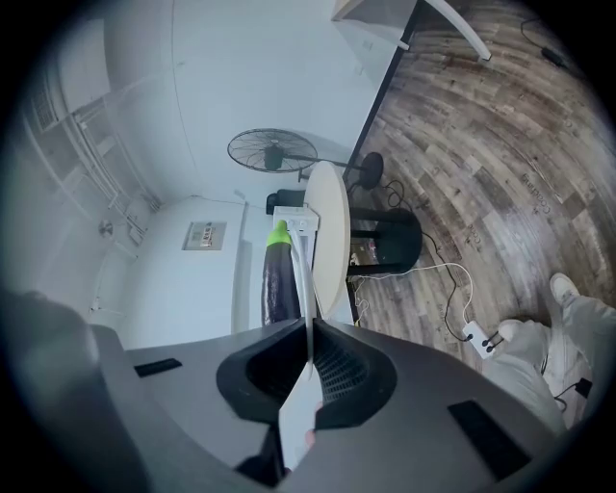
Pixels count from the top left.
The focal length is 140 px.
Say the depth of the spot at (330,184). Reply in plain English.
I'd say 653 millimeters.

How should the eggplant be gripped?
Gently around the middle, without bruising it.

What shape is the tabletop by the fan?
The tabletop is round.

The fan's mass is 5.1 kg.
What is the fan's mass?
The fan's mass is 5.1 kg.

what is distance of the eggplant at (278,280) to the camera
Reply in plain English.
It's about 139 millimeters away.

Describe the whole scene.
A gripper camera views a white-walled room turned on its side, with an eggplant near a round table. A black fan stands by the wall, and cables run across the wood-look floor. Someone in light trousers and white shoes is at the right.

